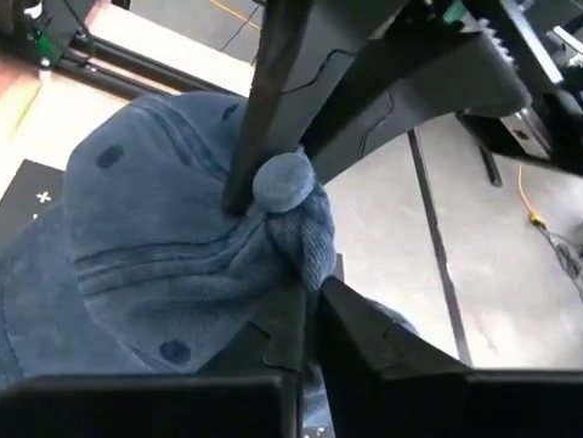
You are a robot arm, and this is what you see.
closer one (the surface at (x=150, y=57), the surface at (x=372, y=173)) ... the surface at (x=150, y=57)
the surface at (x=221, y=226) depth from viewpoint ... 11.7 cm
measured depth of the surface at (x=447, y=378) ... 3.9 cm
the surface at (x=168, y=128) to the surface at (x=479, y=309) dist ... 212.9 cm
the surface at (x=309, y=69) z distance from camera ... 10.0 cm
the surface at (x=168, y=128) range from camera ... 13.0 cm
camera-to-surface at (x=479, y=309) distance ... 196.8 cm
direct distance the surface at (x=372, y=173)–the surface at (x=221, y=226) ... 210.3 cm
